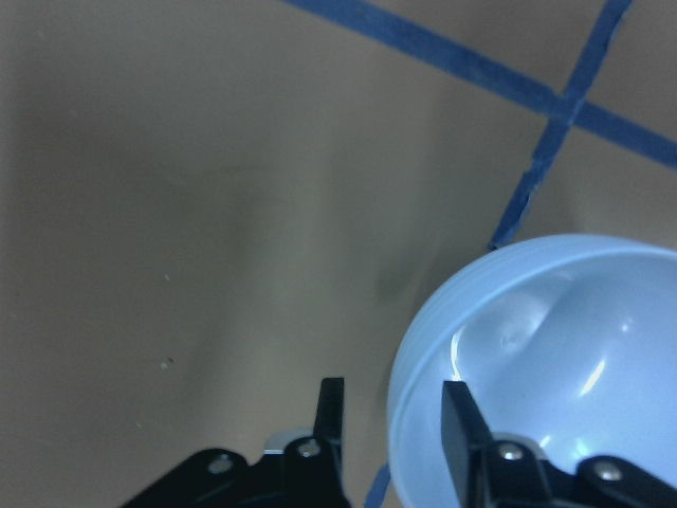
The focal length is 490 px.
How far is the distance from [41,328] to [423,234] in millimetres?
167

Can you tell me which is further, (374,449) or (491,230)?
(374,449)

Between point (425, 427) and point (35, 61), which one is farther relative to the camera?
point (425, 427)

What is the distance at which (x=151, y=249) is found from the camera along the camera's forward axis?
20.1 centimetres

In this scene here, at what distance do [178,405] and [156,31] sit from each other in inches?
6.26

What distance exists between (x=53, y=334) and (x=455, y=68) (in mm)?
199

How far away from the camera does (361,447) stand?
0.25 metres

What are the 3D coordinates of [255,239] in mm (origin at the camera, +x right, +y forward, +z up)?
(-37, 204, 6)

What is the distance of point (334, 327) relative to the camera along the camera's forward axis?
0.727 feet

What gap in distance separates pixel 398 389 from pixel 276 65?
0.13 metres

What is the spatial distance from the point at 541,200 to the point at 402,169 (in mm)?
64

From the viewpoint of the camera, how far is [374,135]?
19.5cm

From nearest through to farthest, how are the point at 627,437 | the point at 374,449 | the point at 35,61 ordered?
1. the point at 35,61
2. the point at 627,437
3. the point at 374,449

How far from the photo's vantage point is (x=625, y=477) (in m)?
0.10

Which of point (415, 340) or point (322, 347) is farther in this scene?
point (322, 347)

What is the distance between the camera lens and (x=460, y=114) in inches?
7.73

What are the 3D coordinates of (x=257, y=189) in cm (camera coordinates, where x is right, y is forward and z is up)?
(-3.5, 19.7, 2.6)

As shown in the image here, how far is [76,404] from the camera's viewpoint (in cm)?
22.0

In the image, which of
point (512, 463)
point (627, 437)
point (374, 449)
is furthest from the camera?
point (374, 449)

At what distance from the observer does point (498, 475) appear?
10.5 cm

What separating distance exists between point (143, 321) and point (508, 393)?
0.543ft

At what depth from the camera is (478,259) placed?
205 mm

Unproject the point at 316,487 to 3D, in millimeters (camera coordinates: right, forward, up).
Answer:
(-5, 99, -47)
